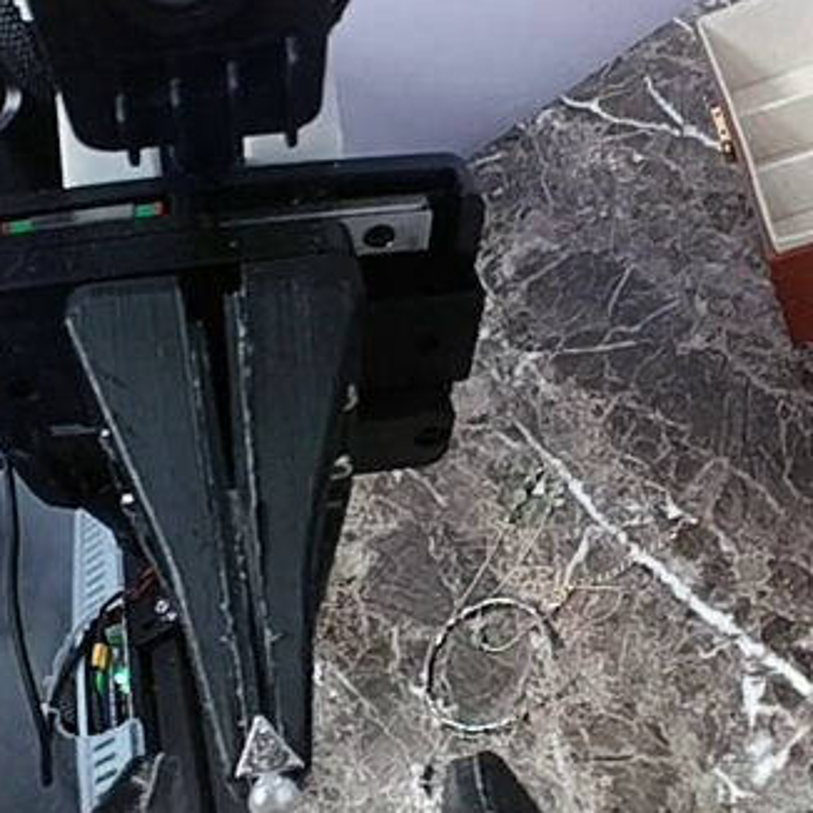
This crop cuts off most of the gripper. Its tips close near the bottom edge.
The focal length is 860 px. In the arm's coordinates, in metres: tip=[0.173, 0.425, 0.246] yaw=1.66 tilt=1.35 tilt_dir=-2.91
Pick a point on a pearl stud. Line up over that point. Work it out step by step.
Pearl stud: pixel (278, 796)
Spot straight below the gripper: below the image
Error right in the image ~ -0.010 m
Error up in the image ~ 0.003 m
Image right, in the arm's axes = (cos(yaw), sin(yaw)) = (cos(1.66), sin(1.66)) = (-0.089, 0.996)
Image up, in the arm's axes = (-sin(yaw), cos(yaw)) = (-0.996, -0.089)
Move = error right * image right + error up * image up = -0.010 * (-0.089, 0.996) + 0.003 * (-0.996, -0.089) = (-0.002, -0.010) m
Target = tip + move = (0.173, 0.425) + (-0.002, -0.010) = (0.171, 0.415) m
Length of the move = sqrt((-0.002)**2 + (-0.010)**2) = 0.010 m
Lined up already (within 0.02 m)? 0.010 < 0.02, so yes
